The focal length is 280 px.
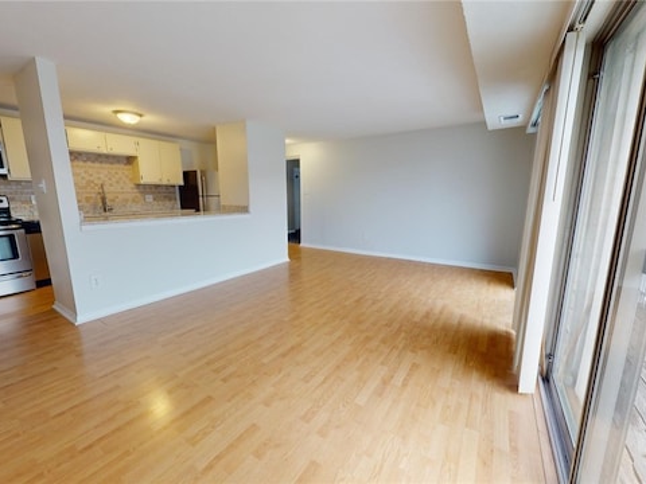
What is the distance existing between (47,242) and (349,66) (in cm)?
330

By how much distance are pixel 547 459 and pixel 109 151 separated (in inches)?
226

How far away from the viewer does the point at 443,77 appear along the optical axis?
101 inches

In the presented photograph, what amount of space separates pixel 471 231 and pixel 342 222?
2400mm

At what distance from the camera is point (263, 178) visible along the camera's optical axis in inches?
175

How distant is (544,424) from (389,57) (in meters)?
2.59

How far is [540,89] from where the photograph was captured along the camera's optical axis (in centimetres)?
228

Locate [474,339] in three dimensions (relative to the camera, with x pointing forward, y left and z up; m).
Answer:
(2.38, -1.27, -0.82)

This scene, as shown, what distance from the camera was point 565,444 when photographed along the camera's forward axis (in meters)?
1.32

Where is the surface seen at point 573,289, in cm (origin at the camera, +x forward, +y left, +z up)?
(170, -150, -28)

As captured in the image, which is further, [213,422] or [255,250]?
[255,250]

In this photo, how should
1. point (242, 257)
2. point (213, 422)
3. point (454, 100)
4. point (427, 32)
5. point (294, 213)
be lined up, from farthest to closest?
point (294, 213) > point (242, 257) > point (454, 100) > point (427, 32) > point (213, 422)

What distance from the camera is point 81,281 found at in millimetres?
2623

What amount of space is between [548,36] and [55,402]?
3.36 meters

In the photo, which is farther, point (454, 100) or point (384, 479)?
point (454, 100)

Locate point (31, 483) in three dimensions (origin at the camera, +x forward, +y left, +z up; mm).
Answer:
(1185, 1212, -1005)

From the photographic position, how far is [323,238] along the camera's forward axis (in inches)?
246

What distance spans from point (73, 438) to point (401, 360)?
193cm

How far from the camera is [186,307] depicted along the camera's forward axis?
9.97ft

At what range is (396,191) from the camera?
17.1 ft

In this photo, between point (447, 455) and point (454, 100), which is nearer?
point (447, 455)

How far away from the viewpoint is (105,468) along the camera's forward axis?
4.11 feet

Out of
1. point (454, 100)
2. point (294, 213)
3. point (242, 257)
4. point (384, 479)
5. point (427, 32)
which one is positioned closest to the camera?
point (384, 479)
